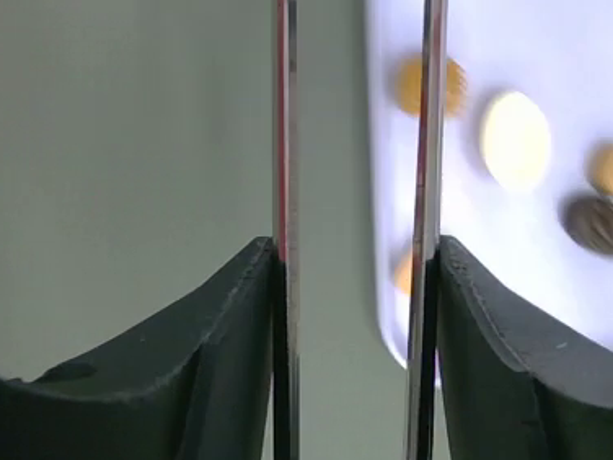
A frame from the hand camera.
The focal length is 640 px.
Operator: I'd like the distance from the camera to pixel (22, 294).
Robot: 29.5 centimetres.
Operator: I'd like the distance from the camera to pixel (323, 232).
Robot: 28.9 centimetres.
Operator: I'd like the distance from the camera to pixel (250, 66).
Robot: 27.4 centimetres.
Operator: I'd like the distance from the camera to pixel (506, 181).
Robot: 26.9 centimetres.
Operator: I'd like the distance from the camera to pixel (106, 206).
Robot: 28.7 centimetres.
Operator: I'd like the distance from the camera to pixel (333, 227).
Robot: 28.8 centimetres.
